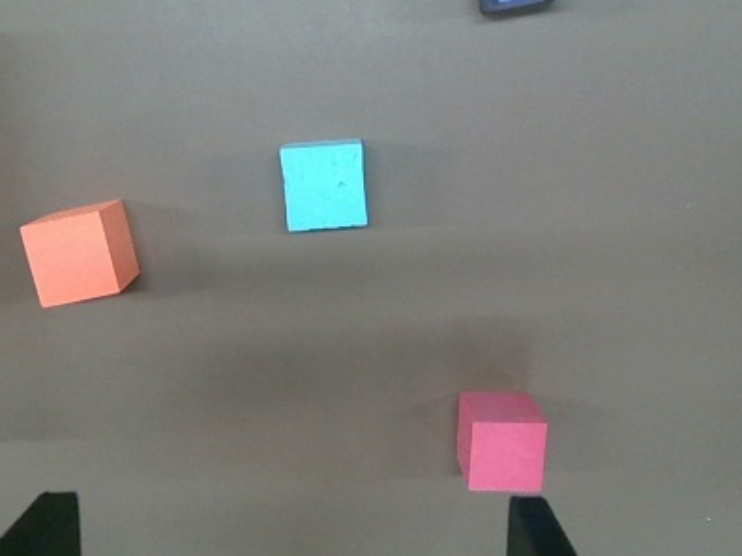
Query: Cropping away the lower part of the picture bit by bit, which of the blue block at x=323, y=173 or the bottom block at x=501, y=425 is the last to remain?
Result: The blue block.
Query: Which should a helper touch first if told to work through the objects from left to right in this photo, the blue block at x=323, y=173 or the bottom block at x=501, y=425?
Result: The blue block.
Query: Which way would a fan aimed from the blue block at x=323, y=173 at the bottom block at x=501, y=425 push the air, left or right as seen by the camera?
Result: Right.
